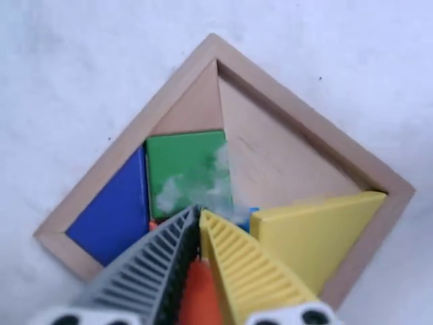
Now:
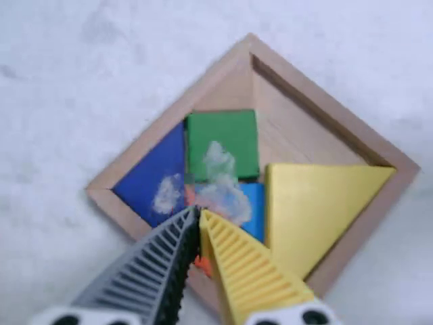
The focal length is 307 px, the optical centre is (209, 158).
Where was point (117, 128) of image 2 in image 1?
[67, 159]
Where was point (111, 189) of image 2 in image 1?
[66, 233]
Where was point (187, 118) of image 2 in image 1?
[146, 143]
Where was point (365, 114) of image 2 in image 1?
[352, 128]
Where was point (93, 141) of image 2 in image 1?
[40, 175]
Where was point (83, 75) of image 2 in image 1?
[26, 100]
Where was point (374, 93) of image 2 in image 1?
[361, 104]
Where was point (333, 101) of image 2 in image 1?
[315, 115]
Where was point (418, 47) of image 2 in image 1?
[411, 47]
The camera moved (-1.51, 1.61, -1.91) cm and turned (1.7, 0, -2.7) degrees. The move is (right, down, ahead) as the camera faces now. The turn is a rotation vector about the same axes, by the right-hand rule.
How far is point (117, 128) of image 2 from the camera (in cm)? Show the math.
In image 1: (67, 159)
Lens distortion: small
Without the rotation = (67, 159) rotated by (-1.7, 0, 2.7) degrees = (67, 161)
Shift in x = 67 - 117 = -50 px
Pixels from centre = 67 - 209 = -142 px
Depth = (focal length * move right - pixels from centre * move ahead) / shift = (307 * (-1.51) - (-142) * (-1.91)) / (-50) = (-463.57 - 271.22) / (-50) = -734.79 / (-50) = 14.7 cm
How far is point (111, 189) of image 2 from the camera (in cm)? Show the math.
In image 1: (66, 233)
Lens distortion: small
Without the rotation = (66, 233) rotated by (-1.7, 0, 2.7) degrees = (61, 236)
Shift in x = 61 - 111 = -50 px
Pixels from centre = 61 - 209 = -148 px
Depth = (focal length * move right - pixels from centre * move ahead) / shift = (307 * (-1.51) - (-148) * (-1.91)) / (-50) = (-463.57 - 282.68) / (-50) = -746.25 / (-50) = 14.9 cm
